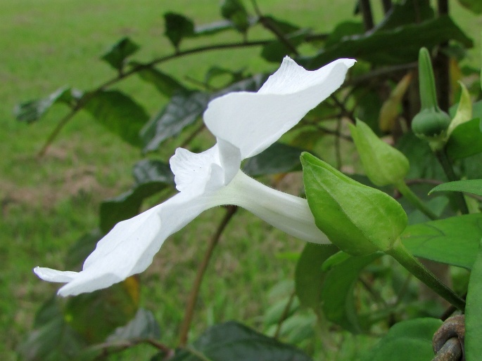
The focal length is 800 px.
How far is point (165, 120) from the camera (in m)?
0.244
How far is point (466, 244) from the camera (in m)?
0.139
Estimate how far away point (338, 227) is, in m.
0.128
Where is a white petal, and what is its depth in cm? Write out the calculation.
Pixel: (129, 244)
Endpoints: (59, 291), (207, 195)
Size in the image = √((207 - 59)² + (291 - 195)²) = 176 px
Actual size ≈ 2.6 cm
Depth = focal length × actual size / size in the image = 800 × 2.6 / 176 = 11.8 cm
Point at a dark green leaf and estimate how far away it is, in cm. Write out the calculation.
Pixel: (391, 43)
Endpoints: (301, 60), (461, 31)
Size in the image = √((461 - 301)² + (60 - 31)²) = 163 px
Actual size ≈ 4.5 cm
Depth = focal length × actual size / size in the image = 800 × 4.5 / 163 = 22.1 cm
